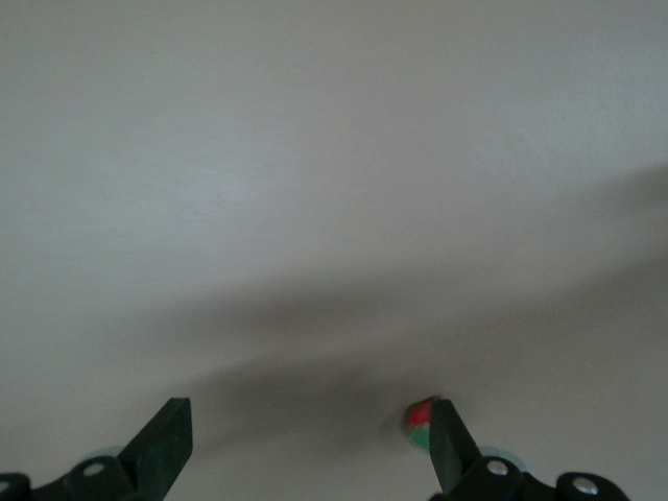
In the real scene, pixel (147, 221) and pixel (101, 294) are separated by 5.2 cm, point to point.
Between pixel (14, 209) and pixel (363, 468), the one that lies farther from the camera is pixel (363, 468).
Looking through the camera, pixel (18, 237) is about 23.4 cm away.
